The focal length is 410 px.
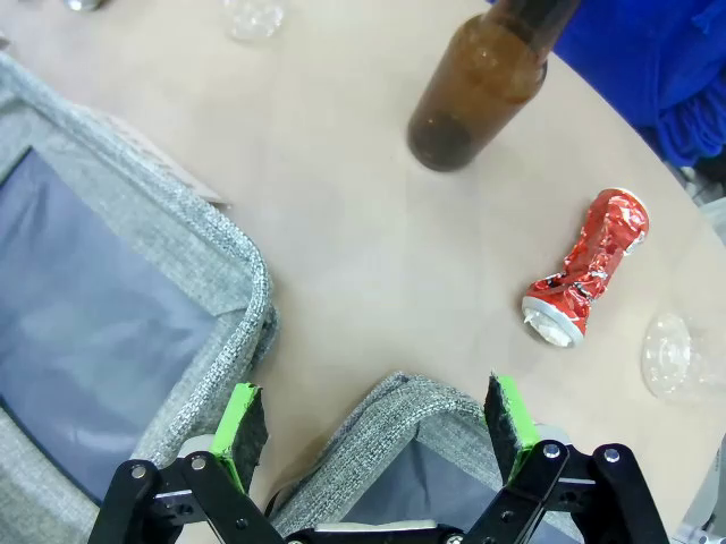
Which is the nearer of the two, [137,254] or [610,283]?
[137,254]

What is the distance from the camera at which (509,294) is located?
281 millimetres

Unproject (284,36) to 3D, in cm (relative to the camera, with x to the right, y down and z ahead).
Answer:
(-6.3, -19.2, 28.2)

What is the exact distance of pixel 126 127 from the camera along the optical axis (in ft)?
0.822

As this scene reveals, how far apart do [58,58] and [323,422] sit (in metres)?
0.374

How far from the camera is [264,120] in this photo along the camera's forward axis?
0.888 ft

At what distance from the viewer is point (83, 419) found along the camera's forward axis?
8.64 inches

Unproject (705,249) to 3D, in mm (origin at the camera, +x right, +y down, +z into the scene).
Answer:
(362, -31, 328)

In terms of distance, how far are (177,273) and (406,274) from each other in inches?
5.79

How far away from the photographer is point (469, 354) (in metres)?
0.271

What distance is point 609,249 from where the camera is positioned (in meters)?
0.259

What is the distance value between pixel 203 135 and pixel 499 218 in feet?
0.725

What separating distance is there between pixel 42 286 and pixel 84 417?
0.095 metres

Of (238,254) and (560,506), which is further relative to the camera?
(238,254)

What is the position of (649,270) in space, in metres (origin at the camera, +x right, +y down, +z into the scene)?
(0.257, -0.008, 0.308)

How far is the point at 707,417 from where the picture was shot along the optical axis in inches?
11.93

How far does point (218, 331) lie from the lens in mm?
235

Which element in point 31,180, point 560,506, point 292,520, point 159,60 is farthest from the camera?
point 159,60

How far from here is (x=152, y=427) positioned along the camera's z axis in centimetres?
22.6

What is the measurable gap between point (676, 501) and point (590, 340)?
227 mm

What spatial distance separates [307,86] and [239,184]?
0.297ft

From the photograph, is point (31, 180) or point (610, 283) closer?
point (31, 180)

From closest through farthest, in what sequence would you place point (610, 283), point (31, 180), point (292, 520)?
point (292, 520) < point (31, 180) < point (610, 283)
